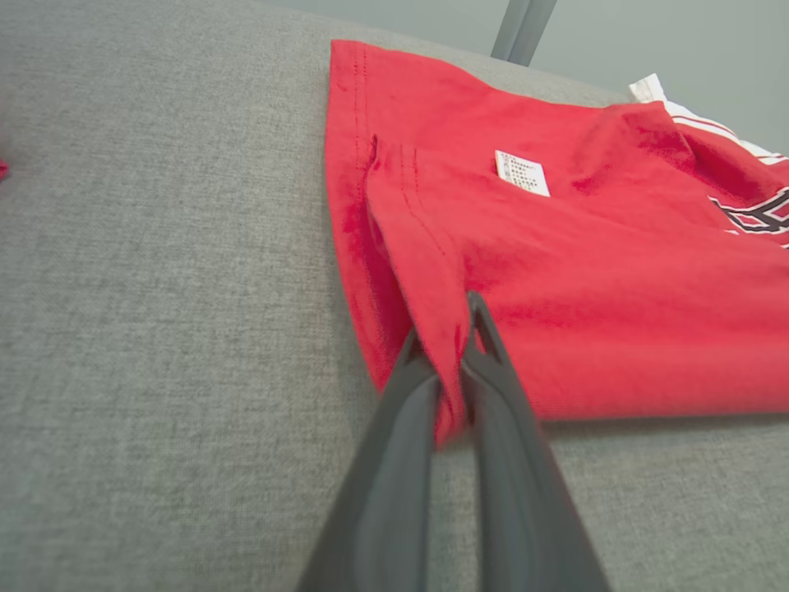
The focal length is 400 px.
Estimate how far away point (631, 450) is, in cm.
12.7
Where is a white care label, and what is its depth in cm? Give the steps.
Location: (519, 171)
Opposite edges: (496, 165), (545, 180)
Size in the image = sqrt((545 - 496)**2 + (180 - 165)**2) = 51 px
Physical size ~ 2.6 cm
Depth = focal length * physical size / size in the image = 400 * 2.6 / 51 = 20.4 cm
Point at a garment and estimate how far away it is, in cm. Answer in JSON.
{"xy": [701, 290], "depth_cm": 17.0}
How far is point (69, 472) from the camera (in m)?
0.085
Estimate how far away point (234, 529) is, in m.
0.089
